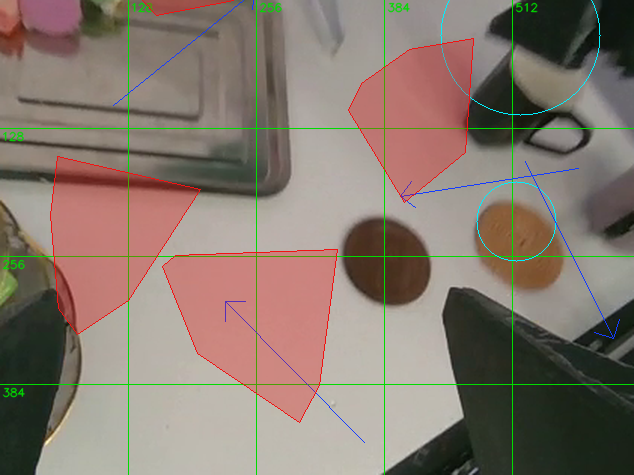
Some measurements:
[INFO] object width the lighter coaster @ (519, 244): 0.103 metres.
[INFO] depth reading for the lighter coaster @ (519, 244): 0.675 metres.
